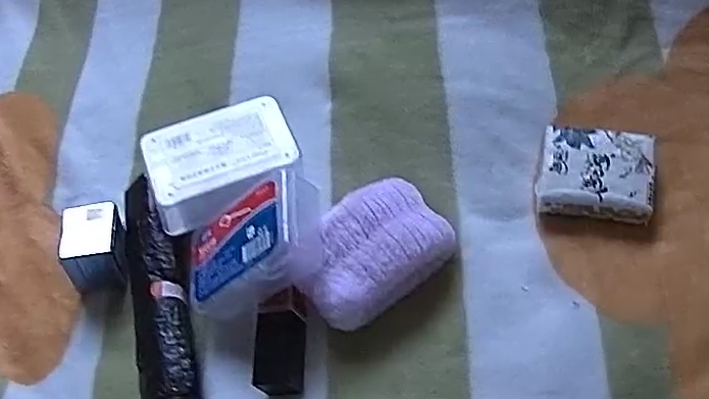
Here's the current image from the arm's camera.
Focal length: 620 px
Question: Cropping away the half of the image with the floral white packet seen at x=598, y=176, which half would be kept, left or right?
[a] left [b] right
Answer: a

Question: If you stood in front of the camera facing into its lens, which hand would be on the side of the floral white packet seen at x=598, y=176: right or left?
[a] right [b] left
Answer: b

